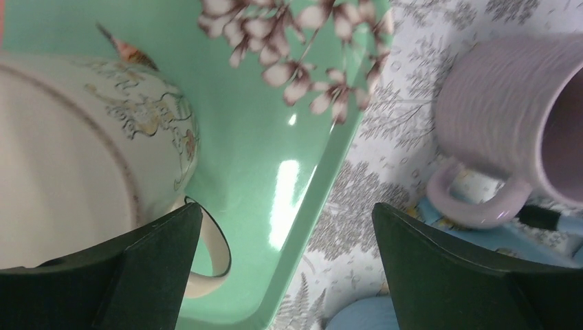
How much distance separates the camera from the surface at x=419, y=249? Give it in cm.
Approximately 9.6 cm.
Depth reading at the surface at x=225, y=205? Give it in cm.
Approximately 22.7 cm.
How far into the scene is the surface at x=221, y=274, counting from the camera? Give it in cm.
Approximately 17.4 cm.
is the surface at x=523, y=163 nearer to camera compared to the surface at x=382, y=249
No.
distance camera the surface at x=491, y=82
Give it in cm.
Approximately 17.4 cm.
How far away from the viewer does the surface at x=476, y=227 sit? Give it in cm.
Approximately 17.8 cm.
